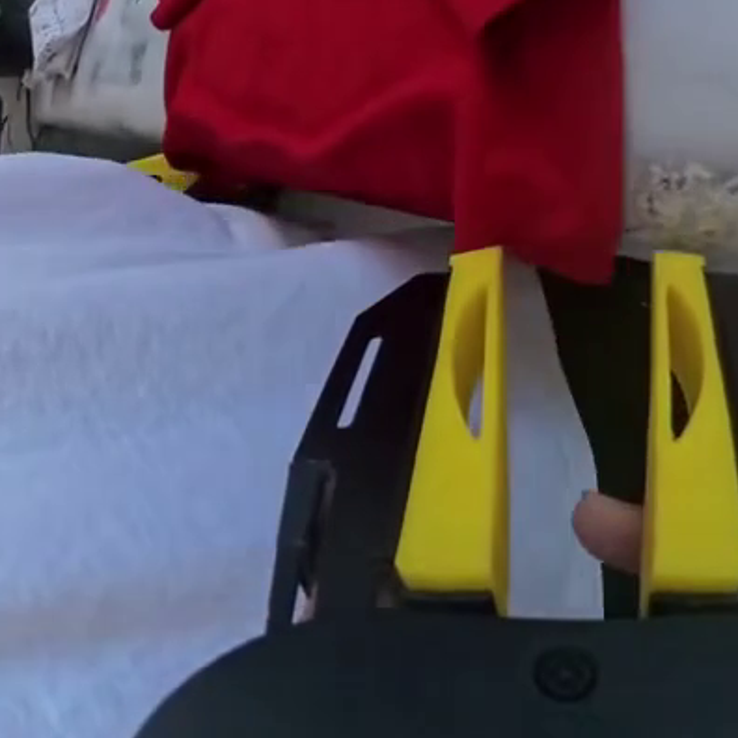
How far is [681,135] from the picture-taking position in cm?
11.9

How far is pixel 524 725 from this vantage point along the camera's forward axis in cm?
4.6

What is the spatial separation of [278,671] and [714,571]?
5.3 cm

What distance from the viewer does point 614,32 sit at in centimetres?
12.0

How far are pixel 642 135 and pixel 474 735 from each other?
151 millimetres

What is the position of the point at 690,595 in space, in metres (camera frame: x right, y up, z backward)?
(0.038, -0.031, -0.055)

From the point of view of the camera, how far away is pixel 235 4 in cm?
25.4

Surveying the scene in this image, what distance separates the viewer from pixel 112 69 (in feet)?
1.773

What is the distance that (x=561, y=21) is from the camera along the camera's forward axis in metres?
0.129

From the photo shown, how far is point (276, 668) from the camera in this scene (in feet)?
0.189

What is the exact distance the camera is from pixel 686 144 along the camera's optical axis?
119 mm

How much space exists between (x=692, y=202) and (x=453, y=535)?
12.2cm

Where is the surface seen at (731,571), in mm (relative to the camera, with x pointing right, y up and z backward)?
(43, -28, -53)

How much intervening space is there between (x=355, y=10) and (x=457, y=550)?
215 millimetres

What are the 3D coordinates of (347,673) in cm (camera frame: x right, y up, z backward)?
(-0.4, -3.3, -5.5)

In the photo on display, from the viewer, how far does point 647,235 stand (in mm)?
144
